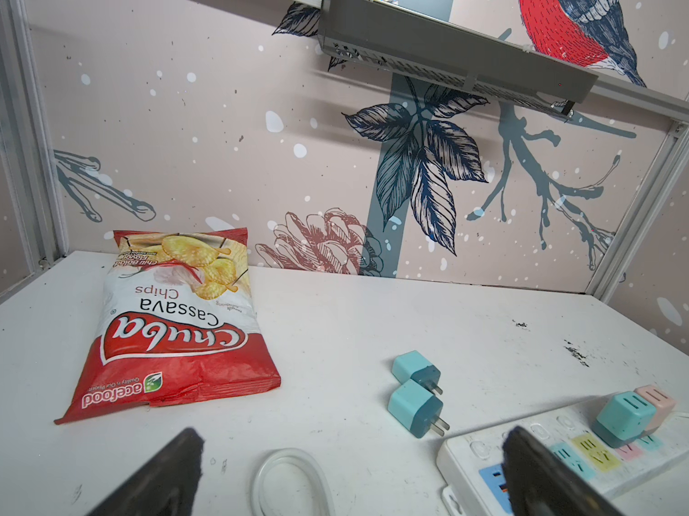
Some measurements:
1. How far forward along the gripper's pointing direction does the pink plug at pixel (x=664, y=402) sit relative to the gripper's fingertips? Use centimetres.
16.1 cm
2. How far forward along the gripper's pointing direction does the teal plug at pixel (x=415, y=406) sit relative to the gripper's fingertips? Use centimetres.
16.1 cm
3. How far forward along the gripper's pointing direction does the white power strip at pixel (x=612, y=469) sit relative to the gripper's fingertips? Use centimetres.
11.7 cm
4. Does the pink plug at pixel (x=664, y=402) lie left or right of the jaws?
Right
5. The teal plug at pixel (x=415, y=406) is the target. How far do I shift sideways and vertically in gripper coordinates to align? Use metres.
0.069 m right; 0.176 m down
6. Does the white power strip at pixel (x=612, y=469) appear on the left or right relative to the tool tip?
Right
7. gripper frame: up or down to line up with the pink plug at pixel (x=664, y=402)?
Down
